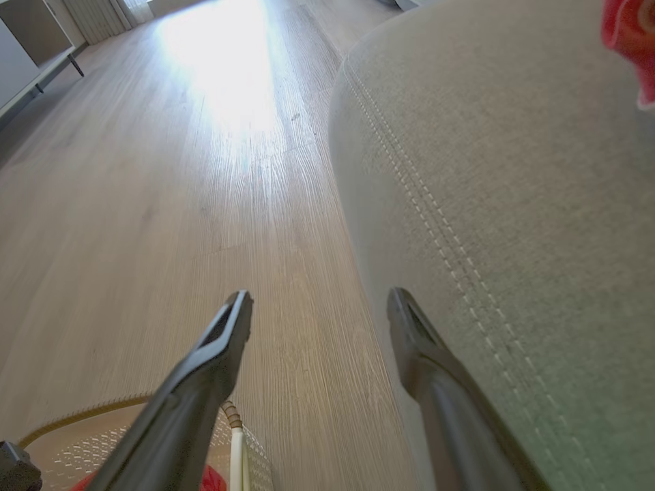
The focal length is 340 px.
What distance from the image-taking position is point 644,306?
0.322 ft

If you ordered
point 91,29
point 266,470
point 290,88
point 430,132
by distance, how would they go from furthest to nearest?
point 91,29, point 290,88, point 266,470, point 430,132

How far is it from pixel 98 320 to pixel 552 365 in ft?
2.458

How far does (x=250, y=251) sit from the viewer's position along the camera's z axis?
0.658 metres

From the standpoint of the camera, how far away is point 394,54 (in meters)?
0.263

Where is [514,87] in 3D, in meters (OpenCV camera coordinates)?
(0.096, -0.081, 0.173)

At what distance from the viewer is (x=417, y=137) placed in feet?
0.639

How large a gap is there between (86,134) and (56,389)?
1172mm

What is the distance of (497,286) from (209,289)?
0.571m

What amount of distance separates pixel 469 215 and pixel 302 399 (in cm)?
38.6

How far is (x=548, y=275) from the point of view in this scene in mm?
117

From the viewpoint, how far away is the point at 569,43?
6.98 inches

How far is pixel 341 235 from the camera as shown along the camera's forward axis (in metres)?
0.627

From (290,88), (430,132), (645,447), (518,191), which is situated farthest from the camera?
(290,88)

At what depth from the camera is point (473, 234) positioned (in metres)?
0.143

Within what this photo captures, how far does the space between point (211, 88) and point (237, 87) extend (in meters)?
0.141

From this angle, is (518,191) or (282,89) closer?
(518,191)

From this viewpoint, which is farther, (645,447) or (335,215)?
(335,215)

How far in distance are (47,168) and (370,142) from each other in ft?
4.810

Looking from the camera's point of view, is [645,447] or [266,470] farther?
[266,470]

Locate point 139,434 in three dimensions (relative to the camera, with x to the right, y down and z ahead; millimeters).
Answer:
(-35, 35, 60)

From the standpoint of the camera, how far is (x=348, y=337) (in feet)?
1.619

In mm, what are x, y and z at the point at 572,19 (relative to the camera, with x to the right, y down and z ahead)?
(141, -130, 191)
